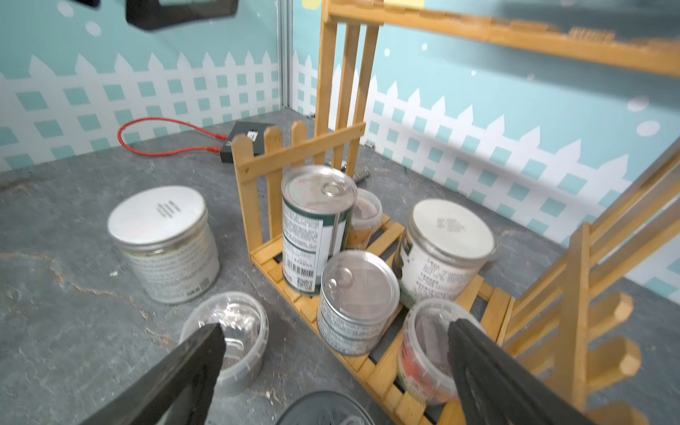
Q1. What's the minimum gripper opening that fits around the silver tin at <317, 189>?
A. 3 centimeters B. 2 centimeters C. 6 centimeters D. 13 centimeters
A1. C

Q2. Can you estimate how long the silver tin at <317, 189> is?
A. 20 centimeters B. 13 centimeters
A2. B

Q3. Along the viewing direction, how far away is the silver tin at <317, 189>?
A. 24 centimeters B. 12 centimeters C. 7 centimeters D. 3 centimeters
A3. A

